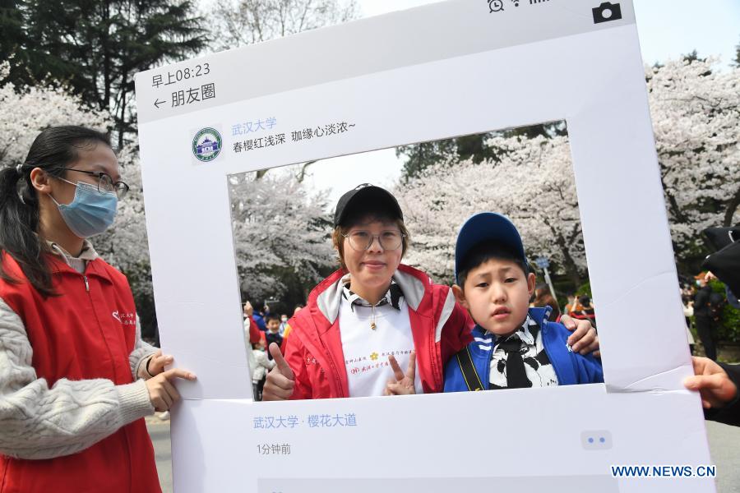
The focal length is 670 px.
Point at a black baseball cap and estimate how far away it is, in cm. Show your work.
Pixel: (366, 203)
Edges: (336, 205), (397, 200)
Size in pixels = sqrt((397 - 336)**2 + (205 - 200)**2) = 61 px
True size ~ 14.6 cm
Depth = focal length * true size / size in pixels = 670 * 14.6 / 61 = 160.4 cm
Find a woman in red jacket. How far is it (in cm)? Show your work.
Pixel: (373, 315)
Edges: (262, 393), (427, 278)
Size in pixels = sqrt((427 - 262)**2 + (393 - 278)**2) = 201 px
True size ~ 47.9 cm
Depth = focal length * true size / size in pixels = 670 * 47.9 / 201 = 159.7 cm
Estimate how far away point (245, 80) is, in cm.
142.6
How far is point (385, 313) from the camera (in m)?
1.633
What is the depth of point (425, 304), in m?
1.590
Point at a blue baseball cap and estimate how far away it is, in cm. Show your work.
Pixel: (487, 233)
Edges: (455, 243), (518, 231)
Size in pixels = sqrt((518 - 455)**2 + (243 - 231)**2) = 64 px
True size ~ 14.9 cm
Depth = focal length * true size / size in pixels = 670 * 14.9 / 64 = 156.0 cm
